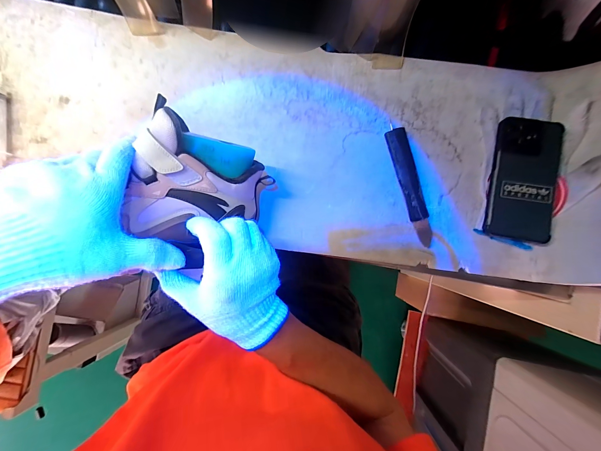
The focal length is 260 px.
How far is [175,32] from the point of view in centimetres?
38.4

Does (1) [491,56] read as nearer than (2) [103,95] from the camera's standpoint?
No

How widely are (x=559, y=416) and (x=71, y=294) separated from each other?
1.340m

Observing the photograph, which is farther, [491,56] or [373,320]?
[373,320]

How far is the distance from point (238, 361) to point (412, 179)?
0.351m

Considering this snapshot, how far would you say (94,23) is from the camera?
384 mm

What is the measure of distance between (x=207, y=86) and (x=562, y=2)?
1.690 feet

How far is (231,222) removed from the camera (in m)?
0.267

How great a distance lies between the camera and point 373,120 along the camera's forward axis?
0.377 m

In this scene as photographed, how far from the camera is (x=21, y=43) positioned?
0.387 metres

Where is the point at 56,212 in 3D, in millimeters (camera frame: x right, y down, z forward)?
(-189, -10, 202)

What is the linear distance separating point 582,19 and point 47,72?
758mm

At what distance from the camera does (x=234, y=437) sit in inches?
10.47

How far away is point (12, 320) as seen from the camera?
0.543m

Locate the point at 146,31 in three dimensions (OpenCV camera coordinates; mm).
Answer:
(-227, -286, 385)

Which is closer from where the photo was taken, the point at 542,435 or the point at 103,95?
the point at 103,95

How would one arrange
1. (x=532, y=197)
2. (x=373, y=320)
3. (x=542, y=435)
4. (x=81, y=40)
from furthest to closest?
(x=373, y=320) → (x=542, y=435) → (x=81, y=40) → (x=532, y=197)

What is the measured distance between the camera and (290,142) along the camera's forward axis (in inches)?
14.82

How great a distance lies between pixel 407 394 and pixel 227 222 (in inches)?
38.38

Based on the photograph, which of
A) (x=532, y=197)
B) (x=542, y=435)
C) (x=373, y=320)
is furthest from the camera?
(x=373, y=320)

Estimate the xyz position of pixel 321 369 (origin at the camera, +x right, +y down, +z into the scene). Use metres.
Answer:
(0.027, 0.180, 0.328)

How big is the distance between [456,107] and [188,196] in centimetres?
38.3

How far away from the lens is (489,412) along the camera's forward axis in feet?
1.956
